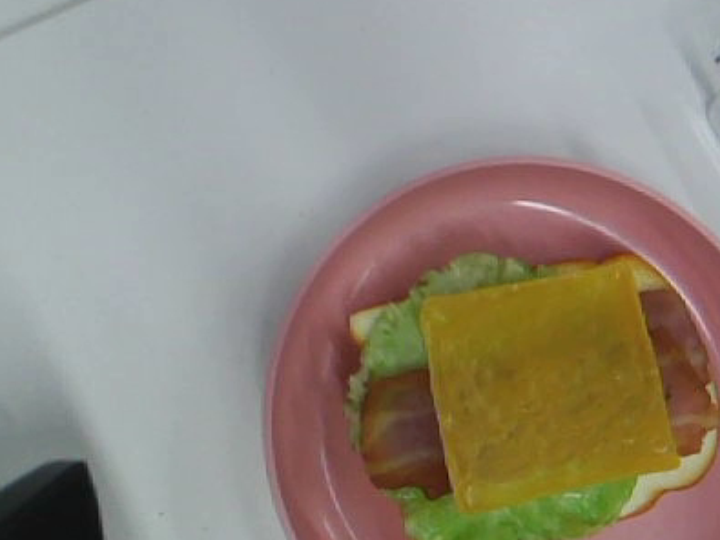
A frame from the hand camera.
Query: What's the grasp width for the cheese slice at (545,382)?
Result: roughly 0.086 meters
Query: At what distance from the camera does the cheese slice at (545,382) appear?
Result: That's 0.338 meters.
